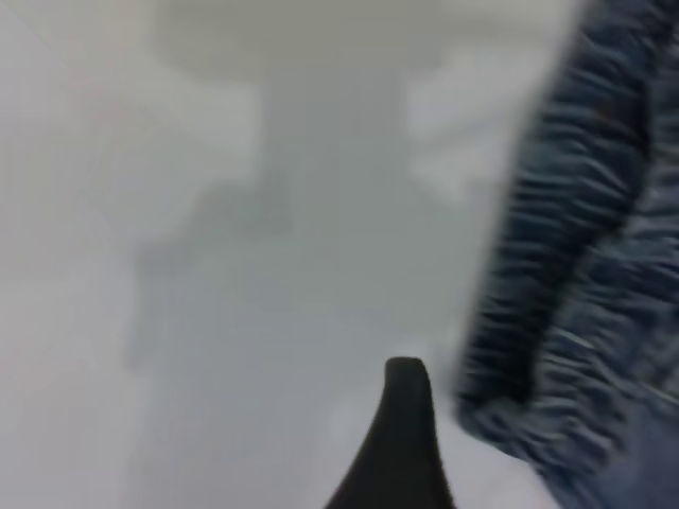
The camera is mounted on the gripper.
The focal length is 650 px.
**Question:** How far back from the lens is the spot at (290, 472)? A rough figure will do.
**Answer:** 25 cm

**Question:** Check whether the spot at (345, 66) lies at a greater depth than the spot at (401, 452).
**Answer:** yes

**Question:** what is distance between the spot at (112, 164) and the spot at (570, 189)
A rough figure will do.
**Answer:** 16 cm

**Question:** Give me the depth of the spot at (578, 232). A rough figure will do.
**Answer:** 23 cm

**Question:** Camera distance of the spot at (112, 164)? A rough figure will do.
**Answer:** 22 cm

